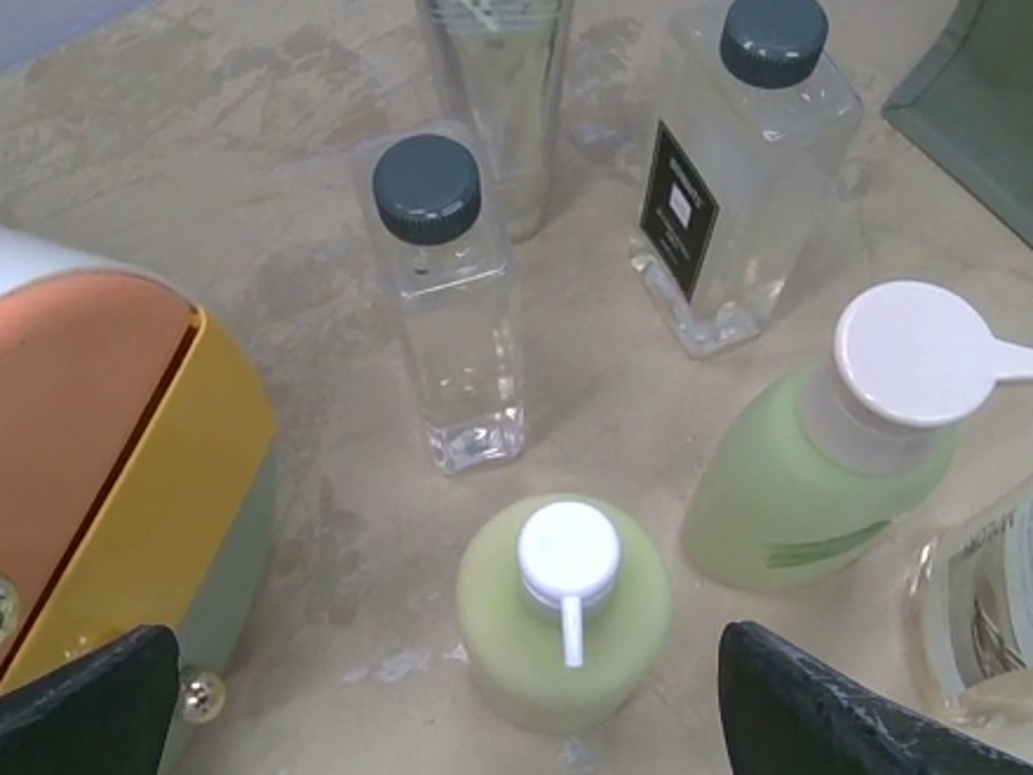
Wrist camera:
the cap at pixel (428, 189) camera range: 0.296 m
the smaller green bottle at pixel (846, 442) camera range: 0.290 m
the white-and-orange domed box camera range: 0.226 m
the cap at pixel (428, 189) - width: 0.034 m
